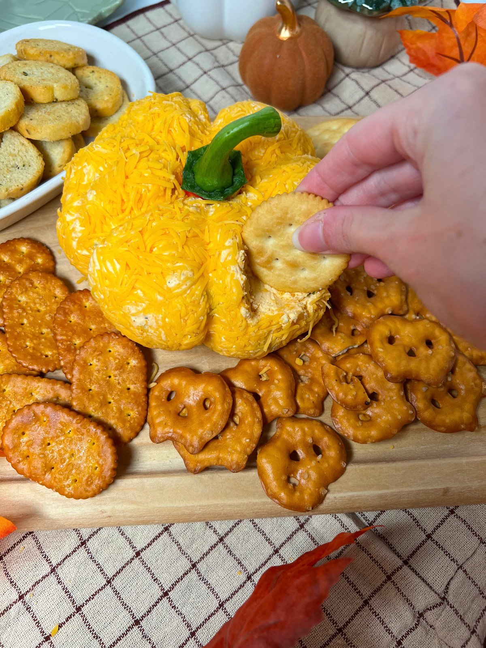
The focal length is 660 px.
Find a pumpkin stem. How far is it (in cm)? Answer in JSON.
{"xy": [223, 157], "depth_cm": 29.4}
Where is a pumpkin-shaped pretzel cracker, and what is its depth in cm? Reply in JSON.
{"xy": [301, 463], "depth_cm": 32.2}
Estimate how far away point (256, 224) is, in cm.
29.4
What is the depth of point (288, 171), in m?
0.31
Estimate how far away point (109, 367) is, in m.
0.33
